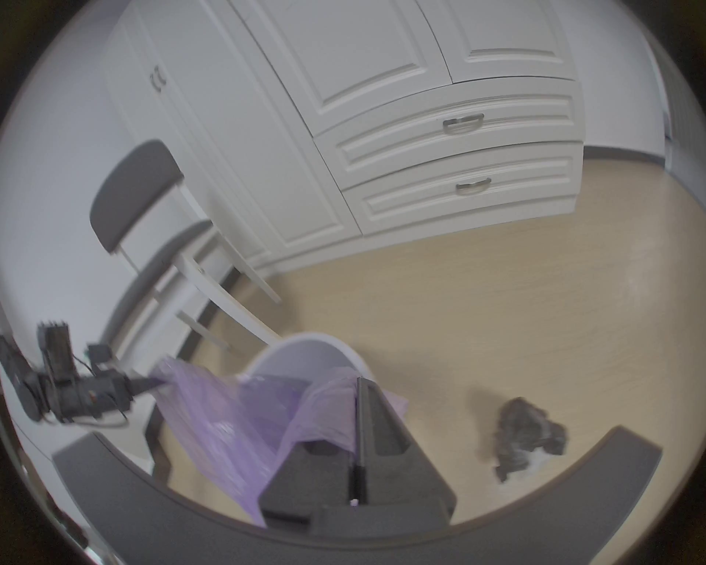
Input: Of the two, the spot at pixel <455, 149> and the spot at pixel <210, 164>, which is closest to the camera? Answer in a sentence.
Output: The spot at pixel <455, 149> is closer to the camera.
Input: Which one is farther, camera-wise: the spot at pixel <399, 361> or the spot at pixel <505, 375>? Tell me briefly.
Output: The spot at pixel <399, 361>.
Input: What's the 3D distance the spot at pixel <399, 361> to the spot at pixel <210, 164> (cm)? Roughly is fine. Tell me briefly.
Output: About 92 cm, straight-line.
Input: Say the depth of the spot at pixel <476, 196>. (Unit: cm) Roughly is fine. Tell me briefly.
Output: 49 cm.
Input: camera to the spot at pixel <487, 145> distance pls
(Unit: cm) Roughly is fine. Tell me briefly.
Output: Roughly 37 cm from the viewpoint.
